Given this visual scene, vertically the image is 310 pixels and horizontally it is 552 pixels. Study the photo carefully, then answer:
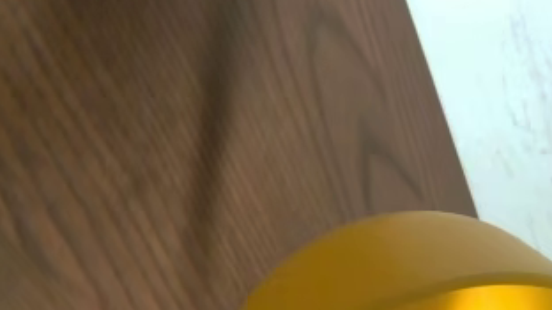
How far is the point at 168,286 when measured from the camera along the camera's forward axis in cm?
34.0

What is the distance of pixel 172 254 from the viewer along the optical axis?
1.118 ft

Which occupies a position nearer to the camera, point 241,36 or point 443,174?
point 241,36

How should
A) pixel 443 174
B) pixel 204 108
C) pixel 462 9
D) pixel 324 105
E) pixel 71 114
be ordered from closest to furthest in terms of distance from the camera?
pixel 71 114
pixel 204 108
pixel 324 105
pixel 462 9
pixel 443 174

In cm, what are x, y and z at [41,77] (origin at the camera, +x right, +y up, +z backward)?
(-11.7, 3.9, -28.0)

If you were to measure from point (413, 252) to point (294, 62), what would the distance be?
0.322 m

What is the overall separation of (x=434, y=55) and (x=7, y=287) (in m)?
0.380

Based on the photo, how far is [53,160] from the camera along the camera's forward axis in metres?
0.286

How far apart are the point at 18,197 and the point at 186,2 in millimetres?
147

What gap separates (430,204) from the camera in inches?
20.92

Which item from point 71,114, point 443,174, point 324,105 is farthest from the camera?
point 443,174

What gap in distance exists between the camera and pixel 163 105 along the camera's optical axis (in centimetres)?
33.0

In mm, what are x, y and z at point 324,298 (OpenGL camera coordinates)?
(7, -21, -83)

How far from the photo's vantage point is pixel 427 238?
3.65 inches

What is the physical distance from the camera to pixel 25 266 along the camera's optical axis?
0.278 m

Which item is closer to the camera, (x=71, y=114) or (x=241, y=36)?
(x=71, y=114)

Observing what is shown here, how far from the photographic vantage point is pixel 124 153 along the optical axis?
31.4 centimetres

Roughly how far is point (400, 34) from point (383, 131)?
0.080 metres

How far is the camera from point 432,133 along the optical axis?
523mm

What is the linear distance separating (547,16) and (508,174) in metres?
0.162

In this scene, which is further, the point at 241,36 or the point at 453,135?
the point at 453,135

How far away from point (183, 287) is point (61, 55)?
0.155 m

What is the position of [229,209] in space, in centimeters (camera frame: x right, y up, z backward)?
(-3.1, -3.6, -36.9)
